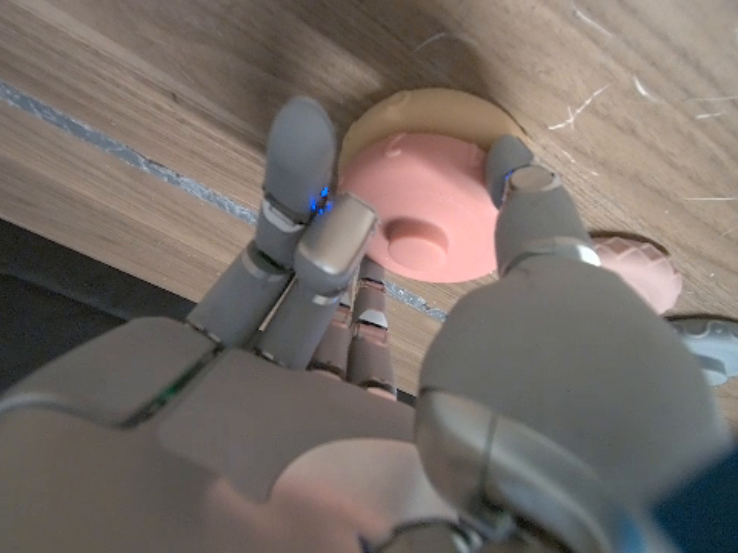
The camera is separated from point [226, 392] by 64 mm.
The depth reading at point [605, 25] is 108 mm.
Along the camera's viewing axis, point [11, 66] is 183 mm out.
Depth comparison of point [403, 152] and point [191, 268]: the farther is point [191, 268].
